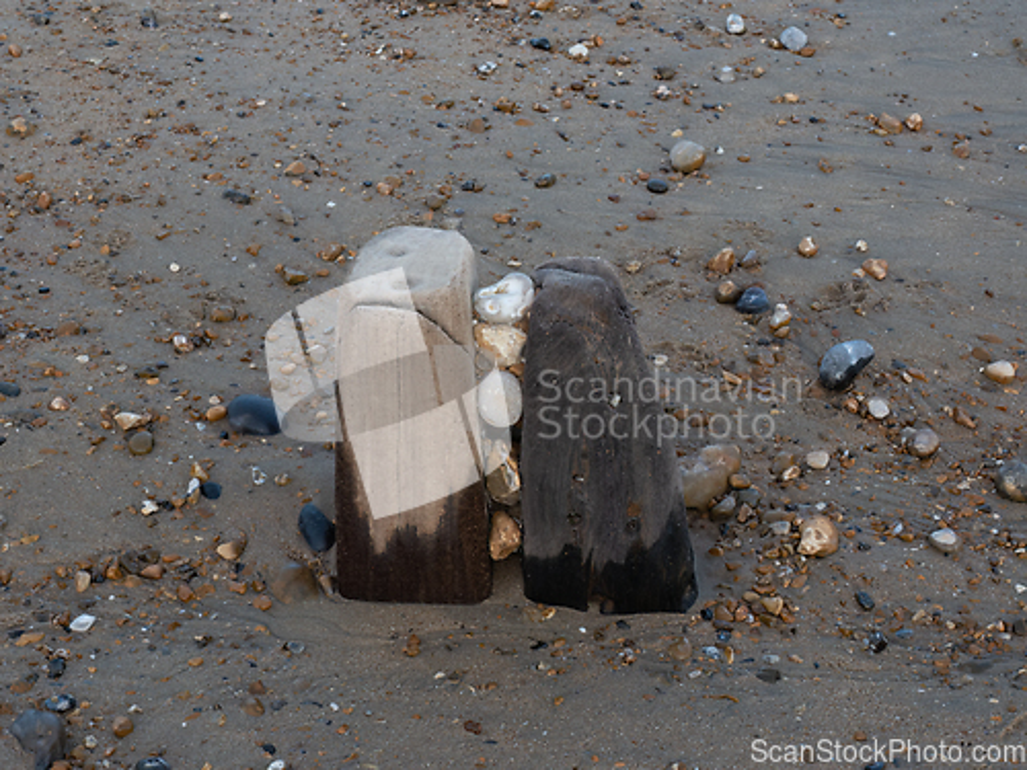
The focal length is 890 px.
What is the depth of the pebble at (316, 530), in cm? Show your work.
Endpoints: (299, 512), (332, 546)
True span ≈ 18.3 cm
Apparent span = √((332 − 299)² + (546 − 512)²) = 47 px
Distance from the camera = focal length × true span / apparent span = 890 × 18.3 / 47 = 346.5 cm
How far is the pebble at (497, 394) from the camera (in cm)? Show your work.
Endpoints: (499, 370), (499, 428)
True span ≈ 20.2 cm
Apparent span = 428 − 370 = 58 px
Distance from the camera = focal length × true span / apparent span = 890 × 20.2 / 58 = 310.0 cm
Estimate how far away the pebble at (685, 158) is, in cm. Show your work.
Endpoints: (669, 156), (705, 156)
True span ≈ 22.2 cm
Apparent span = 705 − 669 = 36 px
Distance from the camera = focal length × true span / apparent span = 890 × 22.2 / 36 = 548.8 cm
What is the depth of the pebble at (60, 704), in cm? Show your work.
Endpoints: (43, 703), (77, 703)
True span ≈ 10.4 cm
Apparent span = 77 − 43 = 34 px
Distance from the camera = focal length × true span / apparent span = 890 × 10.4 / 34 = 272.2 cm
